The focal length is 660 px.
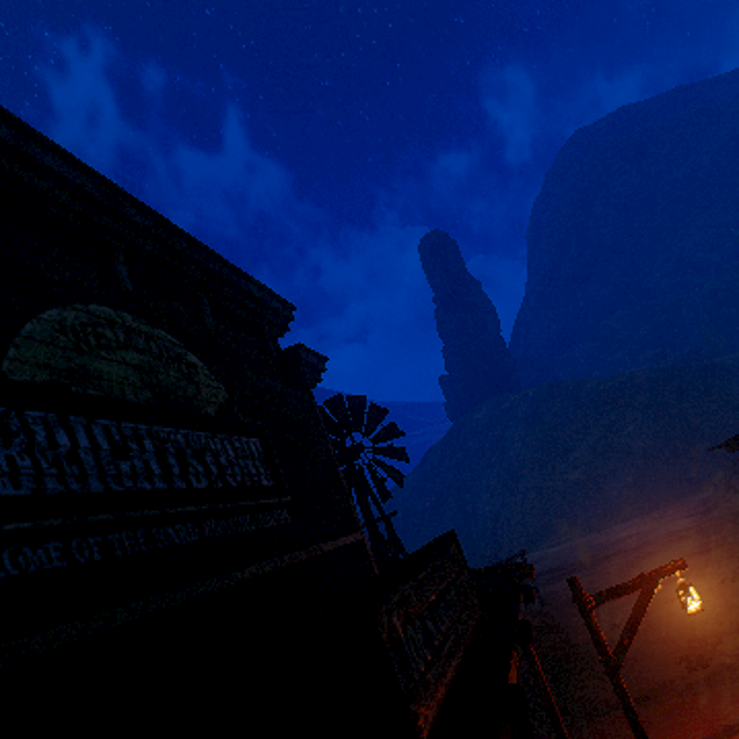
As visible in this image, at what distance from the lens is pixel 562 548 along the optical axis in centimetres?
4188

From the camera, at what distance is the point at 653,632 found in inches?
667

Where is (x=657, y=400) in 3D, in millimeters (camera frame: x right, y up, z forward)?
(23114, -2569, 51641)

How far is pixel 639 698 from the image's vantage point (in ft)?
42.7

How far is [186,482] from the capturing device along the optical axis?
20.4ft

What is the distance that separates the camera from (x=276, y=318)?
1047cm

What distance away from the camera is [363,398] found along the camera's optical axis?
1625cm

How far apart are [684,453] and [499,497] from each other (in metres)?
17.2

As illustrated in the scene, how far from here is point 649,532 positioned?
34287 mm

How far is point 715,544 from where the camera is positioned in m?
24.6

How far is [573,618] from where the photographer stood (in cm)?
2208

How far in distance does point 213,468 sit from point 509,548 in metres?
48.9

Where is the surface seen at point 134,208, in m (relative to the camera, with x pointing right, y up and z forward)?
(-2.39, 1.63, 6.90)

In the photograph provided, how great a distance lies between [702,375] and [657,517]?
21469 mm

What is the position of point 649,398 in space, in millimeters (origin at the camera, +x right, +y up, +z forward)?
(22601, -2420, 52014)

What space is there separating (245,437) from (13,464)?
3.69 m

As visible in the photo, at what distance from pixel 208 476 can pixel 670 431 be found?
4886 centimetres
